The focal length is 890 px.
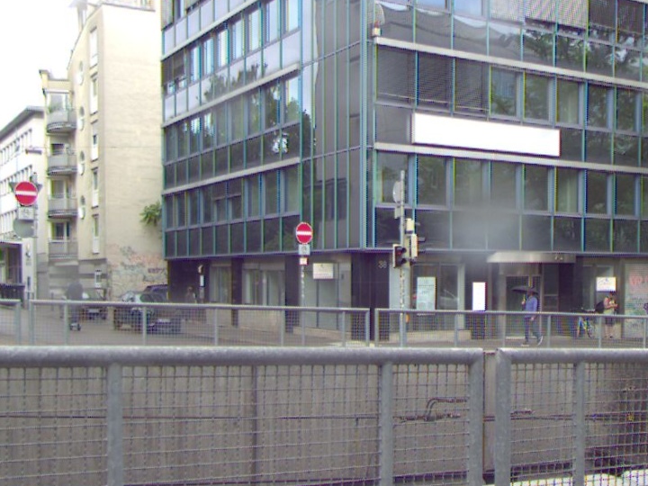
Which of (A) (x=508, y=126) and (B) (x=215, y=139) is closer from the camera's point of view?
(A) (x=508, y=126)

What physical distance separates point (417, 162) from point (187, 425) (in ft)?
75.2

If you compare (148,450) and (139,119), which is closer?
(148,450)

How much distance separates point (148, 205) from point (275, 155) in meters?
23.3

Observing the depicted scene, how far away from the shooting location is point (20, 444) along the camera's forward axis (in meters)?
10.2

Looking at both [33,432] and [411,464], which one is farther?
[411,464]

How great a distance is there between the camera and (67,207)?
5839cm

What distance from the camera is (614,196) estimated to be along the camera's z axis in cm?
3714

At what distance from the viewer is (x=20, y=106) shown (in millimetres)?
72818

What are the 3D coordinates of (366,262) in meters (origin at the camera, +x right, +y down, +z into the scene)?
(1.37, 0.60, 28.24)

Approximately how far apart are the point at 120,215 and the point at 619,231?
3063cm

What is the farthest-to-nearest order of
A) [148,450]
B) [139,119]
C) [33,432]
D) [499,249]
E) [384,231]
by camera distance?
[139,119] > [499,249] > [384,231] > [148,450] > [33,432]

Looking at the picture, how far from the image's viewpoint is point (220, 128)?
36.3m

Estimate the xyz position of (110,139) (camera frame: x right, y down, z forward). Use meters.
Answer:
(-12.76, -5.88, 53.45)

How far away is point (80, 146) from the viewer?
57.1 m

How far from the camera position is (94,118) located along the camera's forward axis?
54.1 metres

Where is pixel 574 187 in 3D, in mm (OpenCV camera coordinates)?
(9134, -1917, 32573)

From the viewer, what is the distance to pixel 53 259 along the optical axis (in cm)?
6459

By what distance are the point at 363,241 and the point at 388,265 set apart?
178 cm

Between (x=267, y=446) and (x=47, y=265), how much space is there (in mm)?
58133

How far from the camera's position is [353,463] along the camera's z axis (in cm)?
1255

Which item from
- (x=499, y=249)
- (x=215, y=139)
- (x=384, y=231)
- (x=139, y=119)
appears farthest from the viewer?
(x=139, y=119)

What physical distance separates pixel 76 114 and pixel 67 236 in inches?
302
